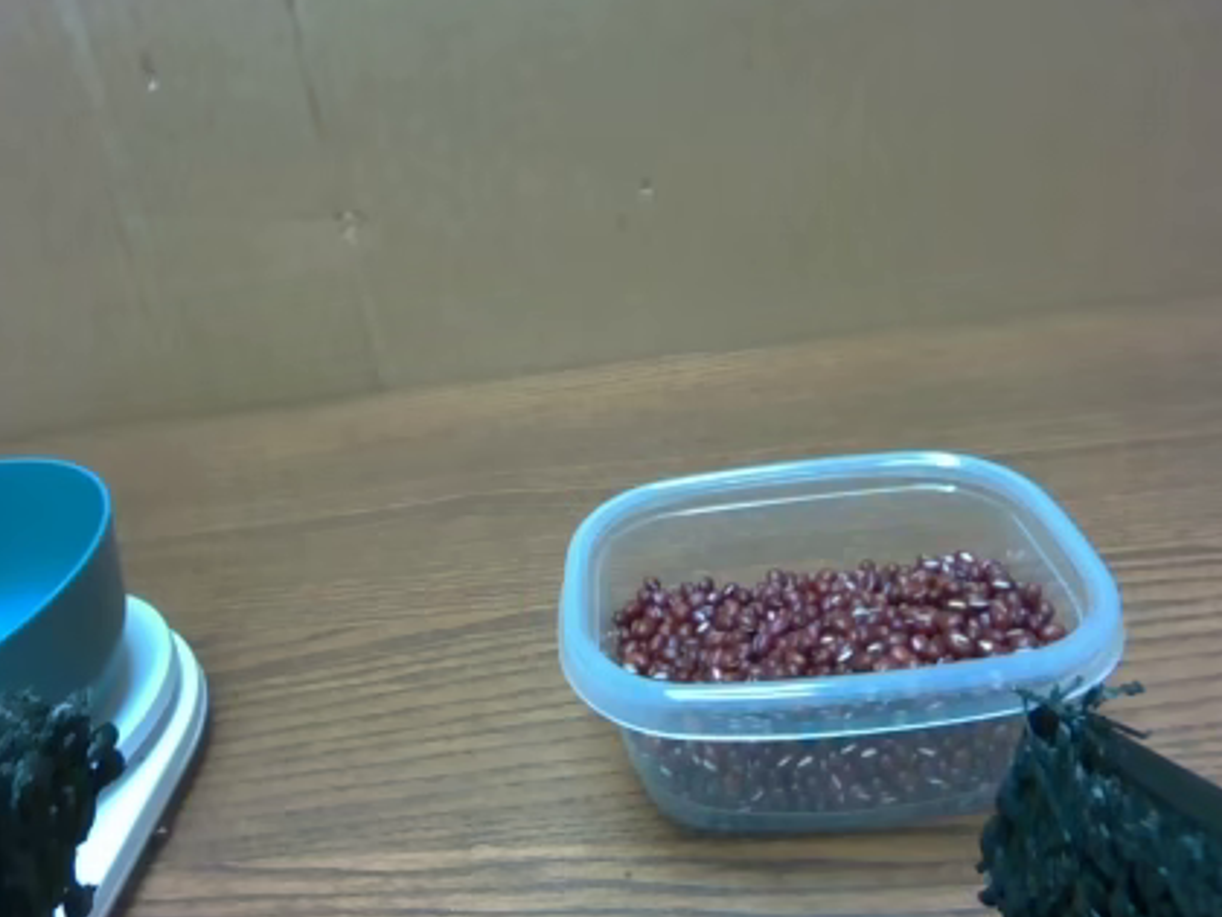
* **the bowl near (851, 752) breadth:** 0.152 m.
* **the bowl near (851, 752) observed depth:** 0.259 m.
